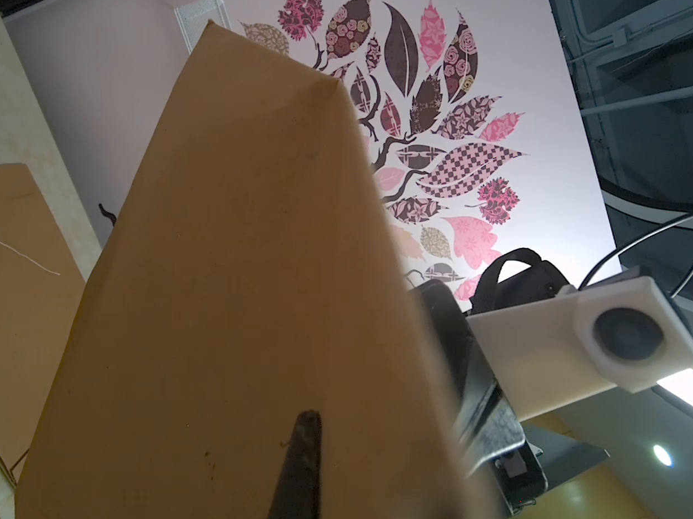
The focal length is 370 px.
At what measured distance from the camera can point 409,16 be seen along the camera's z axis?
0.674m

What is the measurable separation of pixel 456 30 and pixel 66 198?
0.751m

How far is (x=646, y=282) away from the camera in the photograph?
161 millimetres

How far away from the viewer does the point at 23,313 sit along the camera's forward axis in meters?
0.449

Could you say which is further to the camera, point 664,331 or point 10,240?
point 10,240

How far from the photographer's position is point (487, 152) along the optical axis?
736mm

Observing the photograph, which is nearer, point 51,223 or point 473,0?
point 51,223

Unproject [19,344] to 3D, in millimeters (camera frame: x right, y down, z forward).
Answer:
(-397, 97, 431)

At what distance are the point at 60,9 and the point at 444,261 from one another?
859mm

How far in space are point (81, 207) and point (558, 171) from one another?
0.897m

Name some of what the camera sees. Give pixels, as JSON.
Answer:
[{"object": "paper", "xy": [243, 278]}]

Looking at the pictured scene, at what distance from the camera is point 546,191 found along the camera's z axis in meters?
0.760

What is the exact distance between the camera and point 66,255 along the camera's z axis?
54.8 cm

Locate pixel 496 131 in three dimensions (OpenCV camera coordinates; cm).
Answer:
(28.7, -23.5, 72.8)

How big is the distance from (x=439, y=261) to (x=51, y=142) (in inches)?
29.24

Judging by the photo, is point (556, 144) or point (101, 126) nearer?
point (101, 126)

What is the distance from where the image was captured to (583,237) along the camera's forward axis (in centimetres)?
78.5

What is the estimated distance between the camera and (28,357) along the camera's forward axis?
1.443 feet
